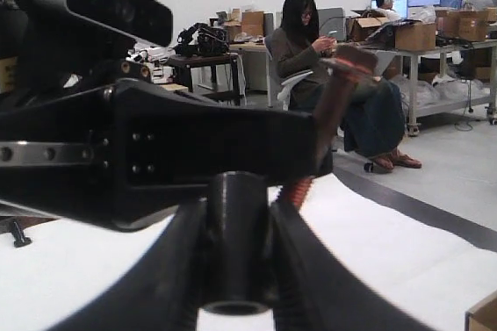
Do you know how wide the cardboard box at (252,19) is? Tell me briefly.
Just about 0.27 m.

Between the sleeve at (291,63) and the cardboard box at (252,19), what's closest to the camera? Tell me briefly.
Closer: the sleeve

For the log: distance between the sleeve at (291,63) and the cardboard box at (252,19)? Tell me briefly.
About 2.27 m apart.

